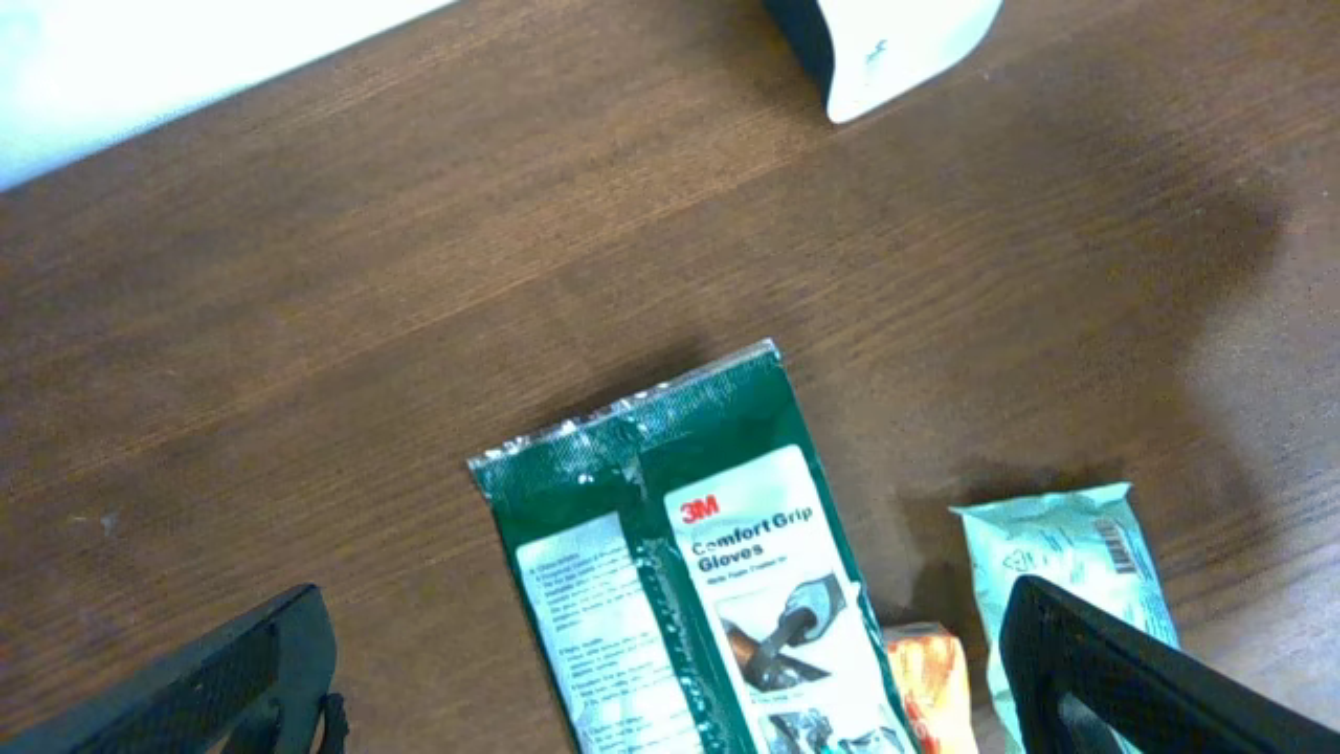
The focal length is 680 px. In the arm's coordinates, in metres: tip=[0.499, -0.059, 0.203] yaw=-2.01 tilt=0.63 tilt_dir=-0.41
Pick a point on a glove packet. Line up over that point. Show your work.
Glove packet: pixel (721, 556)
Where the gripper would land: (676, 539)
Error right in the image ≈ 0.018 m
Error up in the image ≈ -0.007 m
Image right, in the arm's axes = (cos(yaw), sin(yaw)) = (cos(-2.01), sin(-2.01)) = (-0.425, -0.905)
Image up, in the arm's axes = (-sin(yaw), cos(yaw)) = (0.905, -0.425)
Move = error right × image right + error up × image up = 0.018 × (-0.425, -0.905) + (-0.007) × (0.905, -0.425) = (-0.014, -0.013) m
Target = tip + move = (0.499, -0.059) + (-0.014, -0.013) = (0.485, -0.072) m
Distance to move = √((-0.014)² + (-0.013)²) = 0.019 m
Already lined up (within 0.02 m)? 0.019 < 0.02, so yes
